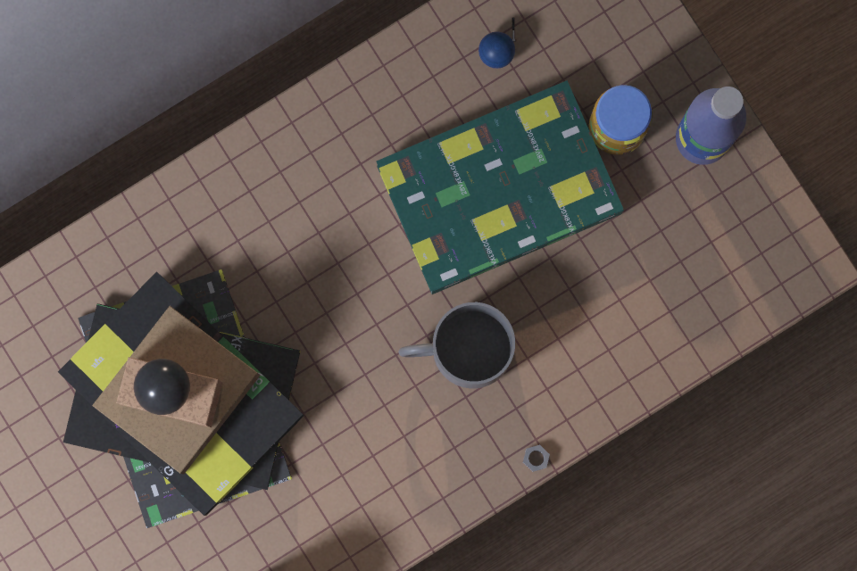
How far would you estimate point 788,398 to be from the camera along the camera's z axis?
133.53 inches

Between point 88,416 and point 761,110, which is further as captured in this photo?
point 761,110

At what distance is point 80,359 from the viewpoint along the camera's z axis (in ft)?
8.582

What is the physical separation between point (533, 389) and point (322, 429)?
0.758 feet

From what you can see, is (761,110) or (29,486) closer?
(29,486)

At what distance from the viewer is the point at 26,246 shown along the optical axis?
11.203ft

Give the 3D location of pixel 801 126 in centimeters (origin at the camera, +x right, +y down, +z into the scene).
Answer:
(51.7, -22.1, 342.8)

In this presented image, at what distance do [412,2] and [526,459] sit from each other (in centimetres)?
99.8

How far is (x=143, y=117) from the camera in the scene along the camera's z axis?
11.118 feet

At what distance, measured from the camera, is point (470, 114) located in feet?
8.844

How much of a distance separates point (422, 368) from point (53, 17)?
55.3cm

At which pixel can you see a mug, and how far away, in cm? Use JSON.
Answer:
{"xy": [470, 345], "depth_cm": 266.7}

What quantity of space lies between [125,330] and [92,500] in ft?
0.629

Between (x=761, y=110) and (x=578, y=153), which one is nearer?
(x=578, y=153)

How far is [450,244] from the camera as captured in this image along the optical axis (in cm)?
264.6

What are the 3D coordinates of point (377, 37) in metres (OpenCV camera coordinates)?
(-0.056, -0.271, 2.704)

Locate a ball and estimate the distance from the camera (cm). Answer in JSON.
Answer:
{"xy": [496, 50], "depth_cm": 266.3}

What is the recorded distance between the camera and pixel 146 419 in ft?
8.424

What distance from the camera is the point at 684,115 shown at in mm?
2635
